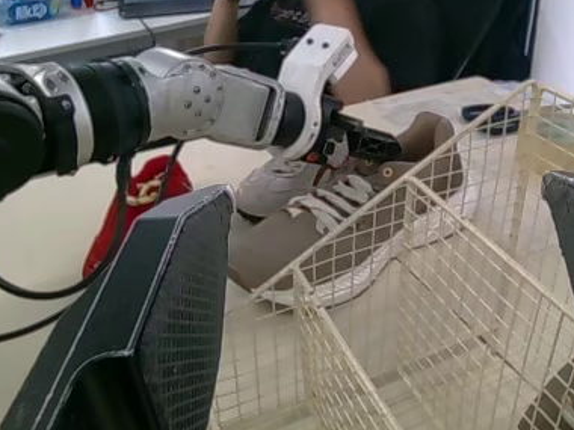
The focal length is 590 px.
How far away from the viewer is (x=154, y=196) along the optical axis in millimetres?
547

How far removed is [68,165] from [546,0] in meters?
0.975

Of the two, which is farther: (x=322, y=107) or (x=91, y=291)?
(x=322, y=107)

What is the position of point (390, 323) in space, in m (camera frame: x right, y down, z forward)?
(0.085, 0.089, 0.483)

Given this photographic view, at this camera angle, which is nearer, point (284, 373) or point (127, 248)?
point (127, 248)

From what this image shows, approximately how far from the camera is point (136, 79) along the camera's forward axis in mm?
372

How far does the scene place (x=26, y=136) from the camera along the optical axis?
12.46 inches

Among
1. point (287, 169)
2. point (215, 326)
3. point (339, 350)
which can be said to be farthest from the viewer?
point (287, 169)

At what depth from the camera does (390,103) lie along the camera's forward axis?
0.839m

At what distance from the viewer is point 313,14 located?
1.054 meters

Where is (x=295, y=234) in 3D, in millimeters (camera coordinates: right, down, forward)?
(7, 16, 485)

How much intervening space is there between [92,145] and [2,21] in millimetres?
1165

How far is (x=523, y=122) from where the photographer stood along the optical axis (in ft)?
1.172

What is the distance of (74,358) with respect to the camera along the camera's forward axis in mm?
64

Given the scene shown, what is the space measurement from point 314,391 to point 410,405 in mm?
69

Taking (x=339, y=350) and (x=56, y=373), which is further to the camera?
(x=339, y=350)

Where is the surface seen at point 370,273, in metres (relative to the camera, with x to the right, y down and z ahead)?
(0.071, 0.049, 0.496)

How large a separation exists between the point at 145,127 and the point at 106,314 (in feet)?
1.056

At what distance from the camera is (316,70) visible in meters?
0.474

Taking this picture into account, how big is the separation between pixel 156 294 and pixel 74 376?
0.012 meters

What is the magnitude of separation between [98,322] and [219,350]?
0.031m

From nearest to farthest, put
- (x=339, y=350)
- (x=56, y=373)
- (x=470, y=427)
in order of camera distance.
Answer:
(x=56, y=373)
(x=339, y=350)
(x=470, y=427)

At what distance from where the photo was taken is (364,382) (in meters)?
0.259
